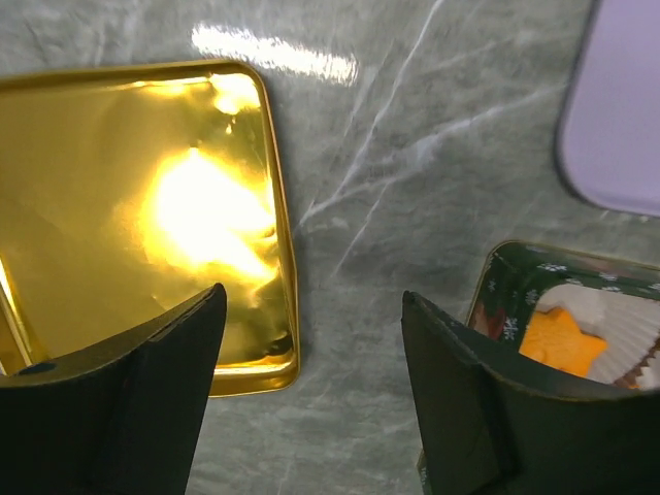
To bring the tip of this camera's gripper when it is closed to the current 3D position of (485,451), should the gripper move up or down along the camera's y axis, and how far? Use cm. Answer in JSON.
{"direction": "down", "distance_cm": 1.7}

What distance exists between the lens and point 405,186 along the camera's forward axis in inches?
8.12

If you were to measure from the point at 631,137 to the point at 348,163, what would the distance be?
0.137 meters

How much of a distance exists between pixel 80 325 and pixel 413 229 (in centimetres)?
20.2

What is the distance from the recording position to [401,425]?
0.251 m

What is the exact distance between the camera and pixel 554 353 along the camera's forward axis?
205 millimetres

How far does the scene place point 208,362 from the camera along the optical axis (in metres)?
0.130

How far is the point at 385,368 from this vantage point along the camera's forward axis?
23.9 cm

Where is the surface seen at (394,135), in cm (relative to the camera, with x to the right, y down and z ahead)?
(3.3, -5.6, 19.9)

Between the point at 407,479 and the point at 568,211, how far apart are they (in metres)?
0.194

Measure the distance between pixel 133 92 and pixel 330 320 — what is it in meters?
0.156

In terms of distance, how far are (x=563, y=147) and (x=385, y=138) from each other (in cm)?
8.6

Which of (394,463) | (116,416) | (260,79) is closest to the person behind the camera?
(116,416)

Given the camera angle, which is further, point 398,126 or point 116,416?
point 398,126

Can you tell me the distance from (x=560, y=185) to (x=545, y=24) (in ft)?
0.248

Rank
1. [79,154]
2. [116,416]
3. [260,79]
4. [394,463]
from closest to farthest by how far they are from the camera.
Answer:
[116,416] < [260,79] < [79,154] < [394,463]

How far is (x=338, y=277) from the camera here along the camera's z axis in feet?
0.731

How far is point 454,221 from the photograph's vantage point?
21.1 centimetres

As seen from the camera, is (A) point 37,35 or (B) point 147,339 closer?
(B) point 147,339

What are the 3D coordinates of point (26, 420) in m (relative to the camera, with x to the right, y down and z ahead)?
(-0.040, 0.022, 0.053)

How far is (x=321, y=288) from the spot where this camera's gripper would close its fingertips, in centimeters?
7.6

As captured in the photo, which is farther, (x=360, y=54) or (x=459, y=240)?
(x=459, y=240)

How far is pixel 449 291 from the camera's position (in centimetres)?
22.3

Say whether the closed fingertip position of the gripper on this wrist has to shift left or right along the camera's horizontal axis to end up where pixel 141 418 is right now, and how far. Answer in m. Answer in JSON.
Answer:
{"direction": "left", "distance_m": 0.033}

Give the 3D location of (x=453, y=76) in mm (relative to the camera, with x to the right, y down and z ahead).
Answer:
(59, -82, 190)

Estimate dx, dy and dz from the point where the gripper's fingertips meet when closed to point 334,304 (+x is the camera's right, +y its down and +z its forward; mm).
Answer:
(9, 13, 79)

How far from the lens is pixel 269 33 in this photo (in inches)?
7.37
